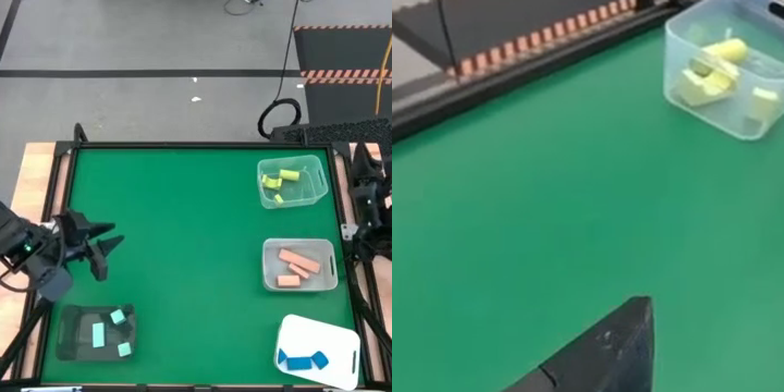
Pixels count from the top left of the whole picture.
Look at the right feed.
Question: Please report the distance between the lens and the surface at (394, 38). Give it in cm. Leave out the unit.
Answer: 223.5

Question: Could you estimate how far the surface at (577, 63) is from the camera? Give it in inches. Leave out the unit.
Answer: 25.8

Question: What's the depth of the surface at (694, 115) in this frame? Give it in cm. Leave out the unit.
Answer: 60.1

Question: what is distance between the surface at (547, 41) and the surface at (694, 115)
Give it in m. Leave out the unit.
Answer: 1.761

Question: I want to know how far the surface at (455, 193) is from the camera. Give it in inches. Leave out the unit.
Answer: 19.9

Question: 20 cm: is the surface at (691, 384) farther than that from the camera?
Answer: yes

